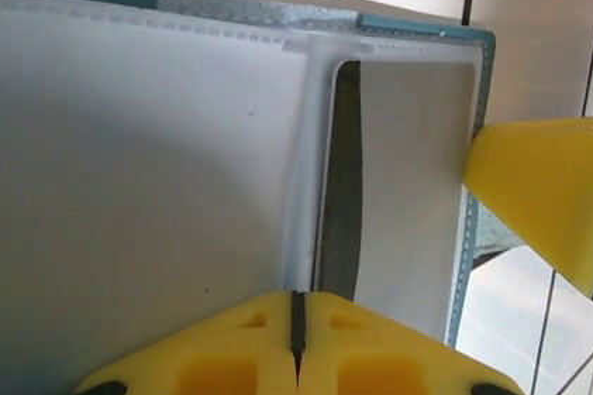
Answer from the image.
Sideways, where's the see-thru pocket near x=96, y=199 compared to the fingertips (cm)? Left 2.4 cm.
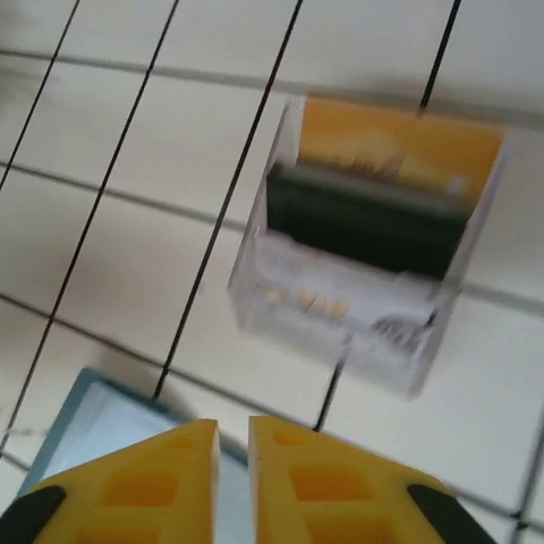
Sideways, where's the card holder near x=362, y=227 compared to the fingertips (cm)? Right 6.1 cm.
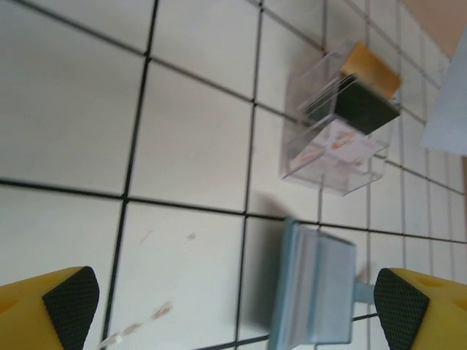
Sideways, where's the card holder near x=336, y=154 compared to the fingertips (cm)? Right 9.8 cm.
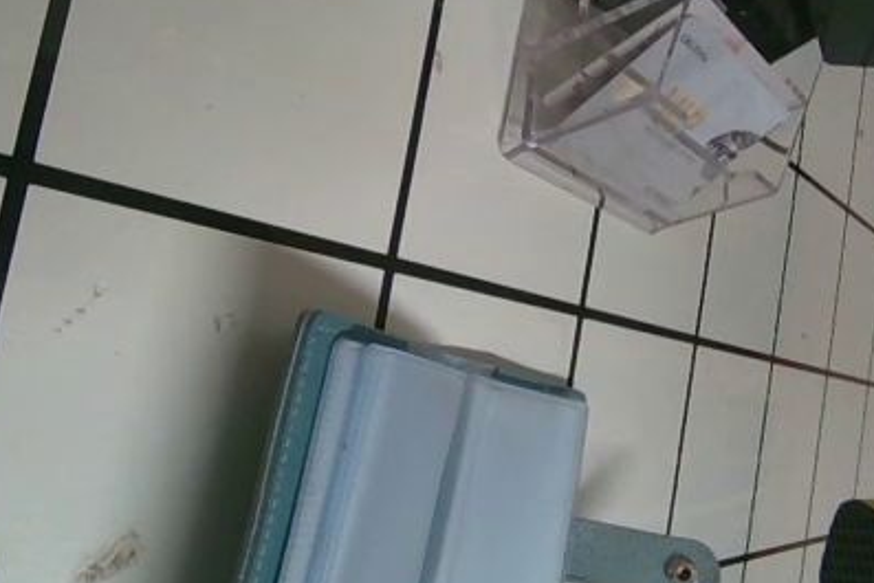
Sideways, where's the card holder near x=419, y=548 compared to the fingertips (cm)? Right 0.5 cm.
